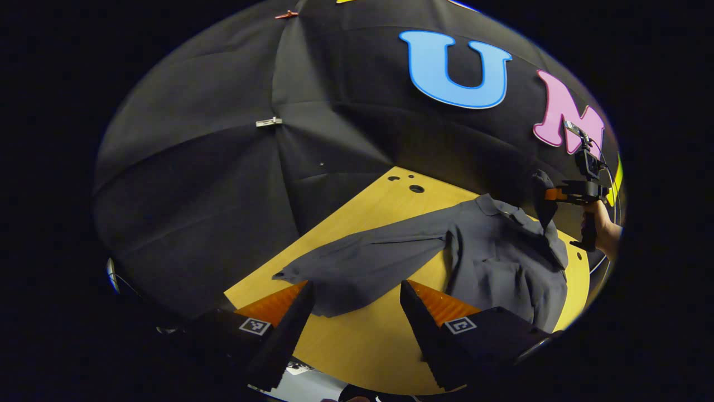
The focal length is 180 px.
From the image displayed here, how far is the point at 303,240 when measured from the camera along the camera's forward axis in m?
0.380

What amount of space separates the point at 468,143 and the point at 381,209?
37.3 cm

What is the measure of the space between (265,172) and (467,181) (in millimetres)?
761

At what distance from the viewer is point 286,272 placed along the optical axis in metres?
0.285

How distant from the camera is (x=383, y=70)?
41.2cm

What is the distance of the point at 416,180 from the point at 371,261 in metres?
0.449

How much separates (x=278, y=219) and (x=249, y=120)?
1.515 ft

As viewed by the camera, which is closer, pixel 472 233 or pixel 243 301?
pixel 243 301

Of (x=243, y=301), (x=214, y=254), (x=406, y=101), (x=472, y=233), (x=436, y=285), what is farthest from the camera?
(x=214, y=254)

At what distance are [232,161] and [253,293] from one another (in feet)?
1.610

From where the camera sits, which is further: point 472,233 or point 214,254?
point 214,254

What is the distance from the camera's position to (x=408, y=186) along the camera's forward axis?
0.614 m

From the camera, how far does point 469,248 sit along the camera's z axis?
32.8cm

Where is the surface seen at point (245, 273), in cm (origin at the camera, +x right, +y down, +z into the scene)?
(-50.4, 35.8, 64.6)

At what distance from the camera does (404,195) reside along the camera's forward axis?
1.849 feet

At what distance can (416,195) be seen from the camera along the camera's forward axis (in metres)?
0.564

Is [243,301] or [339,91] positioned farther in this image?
[339,91]

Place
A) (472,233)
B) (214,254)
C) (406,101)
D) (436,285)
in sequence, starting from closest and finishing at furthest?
1. (436,285)
2. (472,233)
3. (406,101)
4. (214,254)

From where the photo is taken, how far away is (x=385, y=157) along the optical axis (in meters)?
0.725

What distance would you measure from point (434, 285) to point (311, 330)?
0.780 ft

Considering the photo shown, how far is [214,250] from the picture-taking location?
0.521m

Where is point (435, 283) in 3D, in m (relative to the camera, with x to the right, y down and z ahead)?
(0.153, 0.173, 0.289)

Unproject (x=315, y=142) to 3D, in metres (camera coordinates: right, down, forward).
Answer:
(-0.157, -0.275, 0.648)
